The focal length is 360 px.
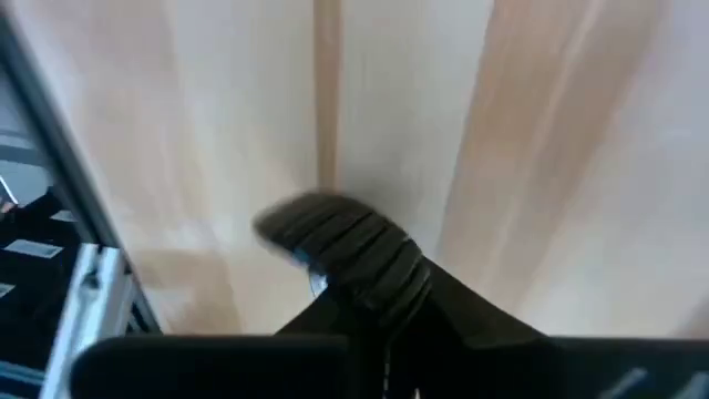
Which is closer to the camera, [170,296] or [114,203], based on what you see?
[114,203]

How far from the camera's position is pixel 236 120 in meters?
0.112

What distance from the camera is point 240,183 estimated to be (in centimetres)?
12.7

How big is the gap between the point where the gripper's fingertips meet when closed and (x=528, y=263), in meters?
0.050

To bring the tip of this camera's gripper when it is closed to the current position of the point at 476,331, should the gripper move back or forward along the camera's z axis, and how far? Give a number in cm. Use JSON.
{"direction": "back", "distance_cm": 4.9}

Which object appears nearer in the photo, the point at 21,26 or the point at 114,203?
the point at 21,26

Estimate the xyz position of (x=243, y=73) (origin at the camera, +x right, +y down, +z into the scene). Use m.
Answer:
(-0.032, -0.037, 0.103)

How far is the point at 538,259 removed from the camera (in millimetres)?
120

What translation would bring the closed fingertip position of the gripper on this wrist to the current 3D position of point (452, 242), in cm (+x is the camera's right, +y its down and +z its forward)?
(2.2, -0.5, 1.4)

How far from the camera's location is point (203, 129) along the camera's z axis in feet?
0.382

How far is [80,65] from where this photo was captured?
0.112 meters

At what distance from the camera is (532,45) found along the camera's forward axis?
0.276ft

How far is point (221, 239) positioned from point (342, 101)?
81 millimetres

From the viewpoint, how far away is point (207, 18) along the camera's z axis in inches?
3.76

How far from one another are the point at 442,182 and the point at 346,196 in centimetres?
3.2

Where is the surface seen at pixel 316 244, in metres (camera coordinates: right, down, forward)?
(-0.010, 0.011, 0.097)

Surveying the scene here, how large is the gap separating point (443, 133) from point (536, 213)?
39mm

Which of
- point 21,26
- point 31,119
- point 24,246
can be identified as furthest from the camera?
point 24,246

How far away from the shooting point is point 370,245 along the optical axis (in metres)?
0.096

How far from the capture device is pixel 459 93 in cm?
9.4

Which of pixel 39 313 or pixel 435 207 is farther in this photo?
pixel 39 313

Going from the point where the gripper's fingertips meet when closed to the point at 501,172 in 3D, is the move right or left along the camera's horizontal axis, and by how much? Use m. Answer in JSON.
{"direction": "right", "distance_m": 0.032}

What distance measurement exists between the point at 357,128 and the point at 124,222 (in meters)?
0.114

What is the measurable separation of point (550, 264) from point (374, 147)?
0.071 meters

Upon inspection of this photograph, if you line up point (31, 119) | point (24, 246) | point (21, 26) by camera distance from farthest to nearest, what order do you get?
1. point (24, 246)
2. point (31, 119)
3. point (21, 26)

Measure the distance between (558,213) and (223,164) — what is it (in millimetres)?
109

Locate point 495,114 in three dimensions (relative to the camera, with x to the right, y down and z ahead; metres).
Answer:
(0.037, -0.023, 0.095)
